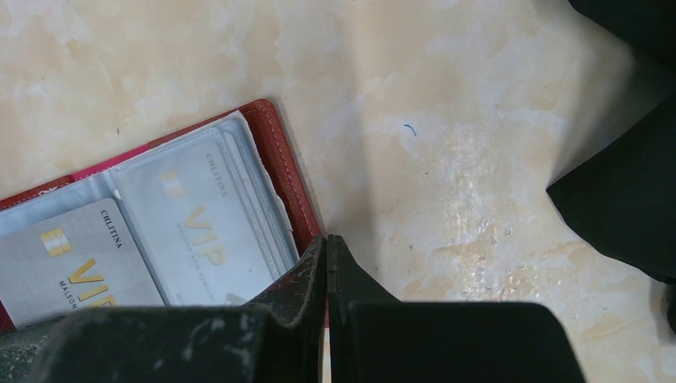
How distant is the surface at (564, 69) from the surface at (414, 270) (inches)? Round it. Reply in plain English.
The 3D distance between the surface at (414, 270) and the surface at (564, 69) comes to 4 inches.
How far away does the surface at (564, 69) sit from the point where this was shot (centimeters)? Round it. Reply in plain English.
From the lens, the surface at (564, 69) is about 13 centimeters away.
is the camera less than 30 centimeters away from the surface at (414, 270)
yes
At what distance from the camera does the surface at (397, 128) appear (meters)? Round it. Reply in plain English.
Looking through the camera, the surface at (397, 128) is about 0.14 meters away.
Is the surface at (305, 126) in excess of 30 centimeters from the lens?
no
